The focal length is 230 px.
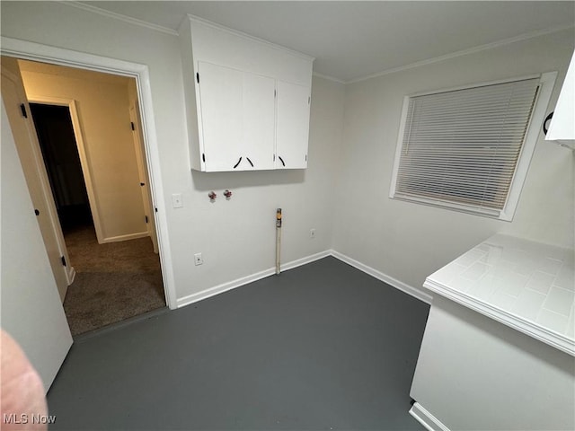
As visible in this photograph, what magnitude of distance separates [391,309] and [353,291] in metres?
0.41

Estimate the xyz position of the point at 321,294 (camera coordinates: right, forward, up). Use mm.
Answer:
(363, 2455, -857)

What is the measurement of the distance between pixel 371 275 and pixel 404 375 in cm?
133

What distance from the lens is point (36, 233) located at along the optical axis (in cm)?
151

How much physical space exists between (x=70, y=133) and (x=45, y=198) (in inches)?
119

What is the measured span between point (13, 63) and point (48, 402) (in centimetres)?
264

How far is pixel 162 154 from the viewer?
5.99 ft

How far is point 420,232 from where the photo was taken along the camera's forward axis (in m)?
2.34

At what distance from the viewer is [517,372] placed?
969mm

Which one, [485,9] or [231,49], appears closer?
[485,9]

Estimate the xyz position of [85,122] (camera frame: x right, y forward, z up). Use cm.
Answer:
(-275, 310, 127)

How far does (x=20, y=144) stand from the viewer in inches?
76.6

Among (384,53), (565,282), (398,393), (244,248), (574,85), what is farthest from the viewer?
(244,248)

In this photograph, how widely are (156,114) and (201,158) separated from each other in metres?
0.46

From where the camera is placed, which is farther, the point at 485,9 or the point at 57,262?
the point at 57,262

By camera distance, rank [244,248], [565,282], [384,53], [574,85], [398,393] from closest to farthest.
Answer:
1. [574,85]
2. [565,282]
3. [398,393]
4. [384,53]
5. [244,248]

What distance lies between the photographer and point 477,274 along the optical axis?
1223 millimetres

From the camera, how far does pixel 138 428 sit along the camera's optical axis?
49.2 inches

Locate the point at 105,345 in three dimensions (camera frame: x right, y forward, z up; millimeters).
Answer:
(-1394, 1745, -995)

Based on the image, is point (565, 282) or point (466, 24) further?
point (466, 24)

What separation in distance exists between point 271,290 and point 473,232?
1986mm

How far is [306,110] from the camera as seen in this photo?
88.5 inches

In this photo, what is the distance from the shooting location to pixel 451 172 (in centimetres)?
206
